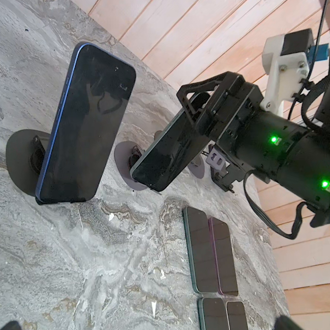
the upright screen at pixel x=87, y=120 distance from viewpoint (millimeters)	237
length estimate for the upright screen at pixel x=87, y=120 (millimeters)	141
